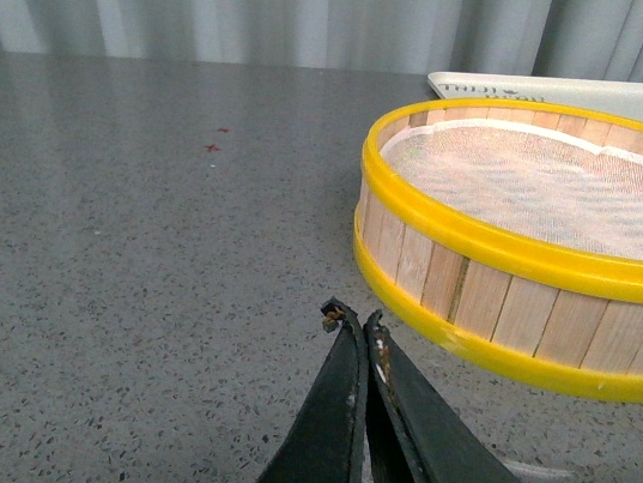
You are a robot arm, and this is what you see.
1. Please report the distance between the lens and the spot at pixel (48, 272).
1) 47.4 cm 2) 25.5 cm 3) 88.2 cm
2
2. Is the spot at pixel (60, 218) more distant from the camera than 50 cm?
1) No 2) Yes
1
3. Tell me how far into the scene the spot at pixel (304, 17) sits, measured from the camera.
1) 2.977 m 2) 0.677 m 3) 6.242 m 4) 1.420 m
2
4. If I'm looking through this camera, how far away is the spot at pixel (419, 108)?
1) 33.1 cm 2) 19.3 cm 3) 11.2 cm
1
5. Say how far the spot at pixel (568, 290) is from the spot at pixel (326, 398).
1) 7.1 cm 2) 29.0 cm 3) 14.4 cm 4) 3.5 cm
3
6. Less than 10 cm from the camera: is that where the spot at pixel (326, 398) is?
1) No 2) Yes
2
